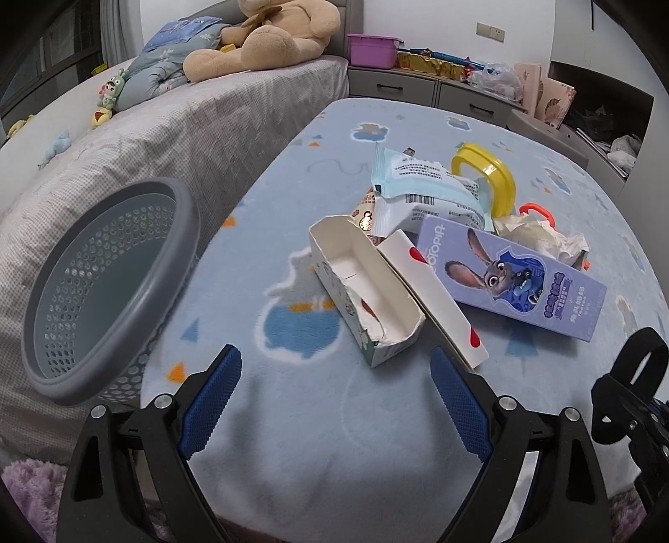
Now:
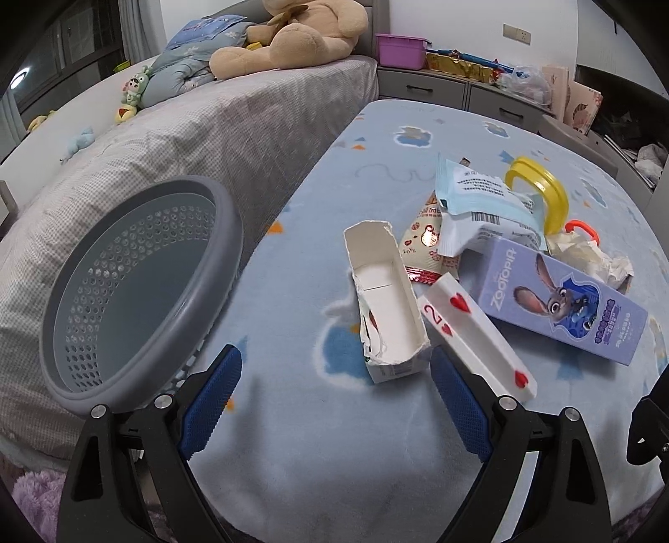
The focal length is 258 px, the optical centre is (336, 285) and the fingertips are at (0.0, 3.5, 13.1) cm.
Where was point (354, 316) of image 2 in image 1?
[296, 296]
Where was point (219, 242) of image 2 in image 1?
[176, 235]
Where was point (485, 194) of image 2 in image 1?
[420, 178]
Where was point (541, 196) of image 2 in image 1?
[485, 179]
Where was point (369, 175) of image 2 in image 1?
[321, 170]
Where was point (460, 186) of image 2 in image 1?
[397, 172]
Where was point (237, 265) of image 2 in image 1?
[193, 255]
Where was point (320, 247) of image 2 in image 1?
[269, 237]
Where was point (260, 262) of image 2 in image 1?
[213, 253]
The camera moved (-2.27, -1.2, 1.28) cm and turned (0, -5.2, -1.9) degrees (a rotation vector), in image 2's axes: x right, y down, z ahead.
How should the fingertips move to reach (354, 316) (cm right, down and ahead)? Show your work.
Match in image 1: (296, 296)
Lens distortion: small
Corrected for the turn = (296, 296) rotated by (0, 5.2, 1.9) degrees = (319, 295)
Shift in x = 319 - 354 = -35 px
Pixels from centre = 319 - 336 = -17 px
Depth = (focal length × move right - pixels from centre × move ahead) / shift = (258 × (-2.27) - (-17) × 1.28) / (-35) = (-585.66 - (-21.76)) / (-35) = -563.9 / (-35) = 16.1 cm
Right of the camera = (x - centre x) × depth / focal length = (354 - 336) × 16.1 / 258 = 1.1 cm
Down from the camera = (y - centre y) × depth / focal length = (316 - 285) × 16.1 / 258 = 1.9 cm
From the fingertips = (right, down, depth) - fingertips = (1.1, 1.9, 16.1) - (0.0, 3.5, 13.1) = (1.1, -1.6, 3.0) cm
If I closed now, would that point be between the fingertips? no
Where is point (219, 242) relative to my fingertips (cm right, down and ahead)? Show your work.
Match in image 1: (176, 235)
Lens distortion: too large to triangulate
Depth by eye ≈ 15.8 cm
Right of the camera ≈ -7.8 cm
Down from the camera ≈ -2.8 cm
From the fingertips = (right, down, depth) - fingertips = (-7.8, -2.8, 15.8) - (0.0, 3.5, 13.1) = (-7.8, -6.3, 2.7) cm
If I closed now, would that point be between the fingertips? no
